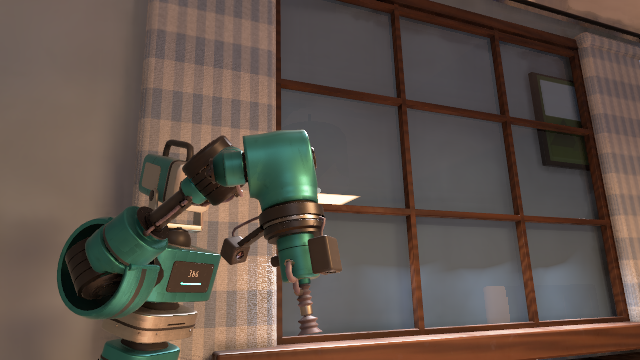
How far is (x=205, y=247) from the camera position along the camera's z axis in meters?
1.38

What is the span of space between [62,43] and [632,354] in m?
2.62

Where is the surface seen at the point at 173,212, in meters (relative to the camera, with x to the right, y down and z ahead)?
(-0.250, 0.055, 0.773)

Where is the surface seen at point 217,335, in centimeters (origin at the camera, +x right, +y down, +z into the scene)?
(-30.0, 45.6, 132.8)

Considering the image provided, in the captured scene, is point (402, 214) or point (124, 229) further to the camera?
point (402, 214)

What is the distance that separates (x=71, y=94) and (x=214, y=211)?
60.9cm

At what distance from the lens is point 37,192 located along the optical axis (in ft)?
4.47

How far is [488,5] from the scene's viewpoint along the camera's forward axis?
2.37 m

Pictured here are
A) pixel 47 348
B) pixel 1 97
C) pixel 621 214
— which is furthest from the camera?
pixel 621 214

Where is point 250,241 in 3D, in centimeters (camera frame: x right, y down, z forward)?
(-7.8, 6.9, 51.1)

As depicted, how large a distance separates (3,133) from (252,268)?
2.803ft

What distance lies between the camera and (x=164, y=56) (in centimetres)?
147.6

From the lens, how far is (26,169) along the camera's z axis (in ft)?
4.49

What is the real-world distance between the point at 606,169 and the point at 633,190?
0.565ft

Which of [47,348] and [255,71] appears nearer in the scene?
[47,348]

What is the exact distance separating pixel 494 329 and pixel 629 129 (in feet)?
4.51

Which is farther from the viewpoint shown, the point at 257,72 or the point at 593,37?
the point at 593,37

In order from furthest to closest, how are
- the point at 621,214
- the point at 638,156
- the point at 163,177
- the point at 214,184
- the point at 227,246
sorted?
the point at 638,156 → the point at 621,214 → the point at 163,177 → the point at 214,184 → the point at 227,246

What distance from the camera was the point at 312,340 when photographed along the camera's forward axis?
4.878ft

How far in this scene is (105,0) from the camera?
158.9cm

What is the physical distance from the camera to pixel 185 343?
1290 mm

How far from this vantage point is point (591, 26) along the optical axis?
2.66 m

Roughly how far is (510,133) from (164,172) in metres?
1.64
